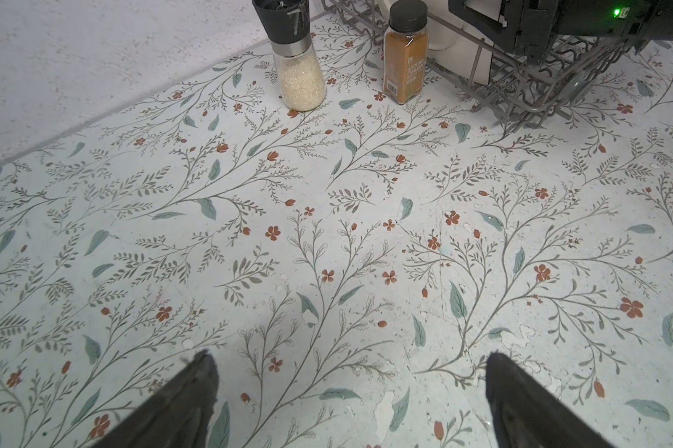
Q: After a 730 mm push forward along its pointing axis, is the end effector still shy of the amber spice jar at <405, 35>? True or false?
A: false
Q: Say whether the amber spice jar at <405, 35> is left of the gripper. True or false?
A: false
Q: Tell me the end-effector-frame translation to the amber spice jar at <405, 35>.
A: right 62 mm, up 110 mm and forward 309 mm
